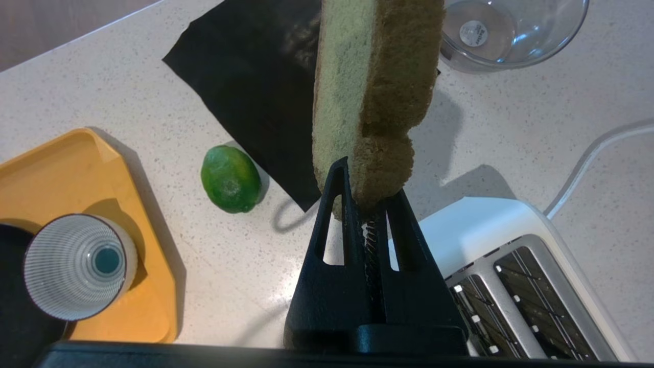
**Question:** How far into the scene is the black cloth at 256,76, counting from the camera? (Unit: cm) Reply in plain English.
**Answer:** It's about 40.5cm away.

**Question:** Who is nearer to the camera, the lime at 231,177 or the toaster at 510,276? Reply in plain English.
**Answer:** The toaster, I think.

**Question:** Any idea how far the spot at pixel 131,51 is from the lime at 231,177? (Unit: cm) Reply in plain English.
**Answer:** Around 22.1cm, point to point.

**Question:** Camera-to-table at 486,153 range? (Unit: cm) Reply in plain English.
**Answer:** 41.2cm from the camera.

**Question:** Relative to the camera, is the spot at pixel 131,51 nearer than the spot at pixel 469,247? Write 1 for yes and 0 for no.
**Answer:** 0

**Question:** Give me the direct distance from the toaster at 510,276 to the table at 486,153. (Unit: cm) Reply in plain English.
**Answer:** About 20.8cm apart.

